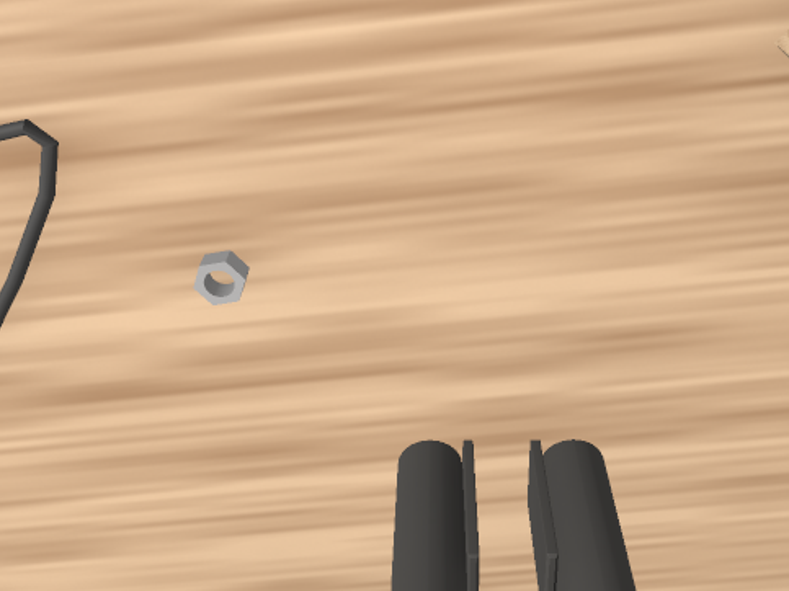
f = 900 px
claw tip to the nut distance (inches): 2.9
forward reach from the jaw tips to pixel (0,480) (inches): 2.0
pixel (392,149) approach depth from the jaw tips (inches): 1.9
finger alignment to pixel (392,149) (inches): 0.8 left and 1.5 up
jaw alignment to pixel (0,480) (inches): 4.5 left and 1.9 down
